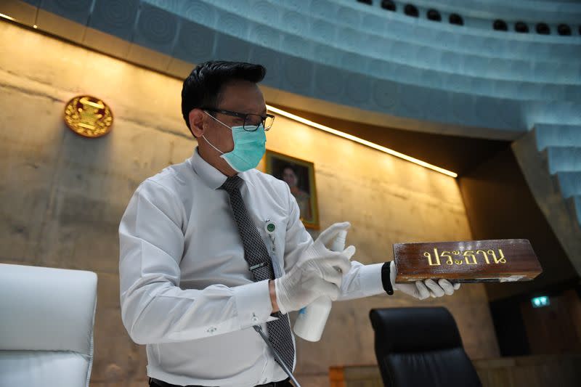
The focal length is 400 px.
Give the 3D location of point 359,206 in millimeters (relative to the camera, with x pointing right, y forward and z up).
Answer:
(748, 4320, -141)

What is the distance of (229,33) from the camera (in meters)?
3.73

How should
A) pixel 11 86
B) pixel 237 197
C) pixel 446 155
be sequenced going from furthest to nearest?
pixel 446 155
pixel 11 86
pixel 237 197

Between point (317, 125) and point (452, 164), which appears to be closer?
point (317, 125)

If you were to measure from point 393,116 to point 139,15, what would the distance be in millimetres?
2598

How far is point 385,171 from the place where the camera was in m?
4.76

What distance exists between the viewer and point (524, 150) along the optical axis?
4.60m

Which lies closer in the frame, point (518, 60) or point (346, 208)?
point (346, 208)

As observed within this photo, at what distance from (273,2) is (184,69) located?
4.92 feet

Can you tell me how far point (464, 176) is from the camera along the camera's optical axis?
17.8 ft

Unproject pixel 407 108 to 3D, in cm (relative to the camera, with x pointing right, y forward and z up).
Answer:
(126, 431, 91)

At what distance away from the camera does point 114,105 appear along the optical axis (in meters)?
3.12

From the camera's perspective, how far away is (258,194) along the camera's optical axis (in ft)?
4.34

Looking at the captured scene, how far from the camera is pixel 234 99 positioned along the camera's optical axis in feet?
4.19

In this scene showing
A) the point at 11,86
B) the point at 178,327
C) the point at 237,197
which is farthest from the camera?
the point at 11,86

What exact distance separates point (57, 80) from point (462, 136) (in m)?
4.09

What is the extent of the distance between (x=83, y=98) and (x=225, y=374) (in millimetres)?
2681

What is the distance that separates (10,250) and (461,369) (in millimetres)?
2600

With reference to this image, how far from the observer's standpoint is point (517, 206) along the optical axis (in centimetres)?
462

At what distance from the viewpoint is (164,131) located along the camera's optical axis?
332 centimetres

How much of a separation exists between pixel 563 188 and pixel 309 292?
439 centimetres

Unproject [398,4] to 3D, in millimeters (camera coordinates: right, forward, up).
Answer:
(1583, 5883, 2772)
